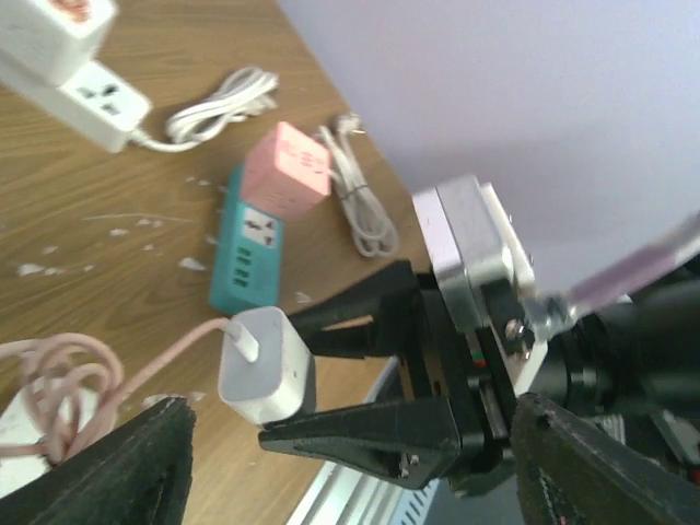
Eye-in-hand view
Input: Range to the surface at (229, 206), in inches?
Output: Approximately 16.1 in.
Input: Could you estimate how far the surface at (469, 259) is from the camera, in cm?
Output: Around 13.1 cm.
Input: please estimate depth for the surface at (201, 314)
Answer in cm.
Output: The camera is 35.5 cm from the surface at (201, 314).
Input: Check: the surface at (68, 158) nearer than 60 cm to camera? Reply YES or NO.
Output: YES.
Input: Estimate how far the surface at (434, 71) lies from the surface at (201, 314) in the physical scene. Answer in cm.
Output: I get 51.7 cm.
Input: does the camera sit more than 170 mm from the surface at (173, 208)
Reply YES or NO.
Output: YES.
